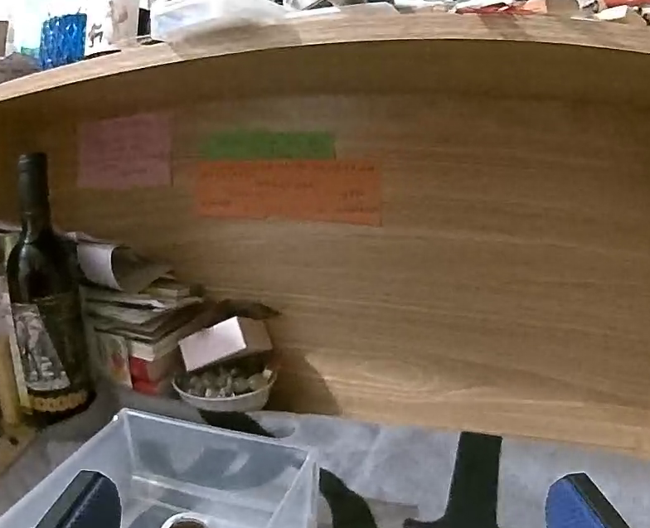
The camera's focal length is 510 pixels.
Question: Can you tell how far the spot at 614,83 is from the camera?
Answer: approx. 12in

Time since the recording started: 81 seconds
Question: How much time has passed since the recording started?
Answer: 81 seconds

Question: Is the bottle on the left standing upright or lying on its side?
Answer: The bottle is standing upright.

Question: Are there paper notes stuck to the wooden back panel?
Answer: Yes, several colored paper notes are stuck to the panel.

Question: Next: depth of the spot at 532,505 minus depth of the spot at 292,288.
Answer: approx. -7in

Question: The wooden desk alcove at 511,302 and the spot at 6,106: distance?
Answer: approx. 20in

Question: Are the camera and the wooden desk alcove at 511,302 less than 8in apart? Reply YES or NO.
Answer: NO

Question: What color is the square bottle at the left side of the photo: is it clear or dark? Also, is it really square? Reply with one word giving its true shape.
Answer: Cylindrical

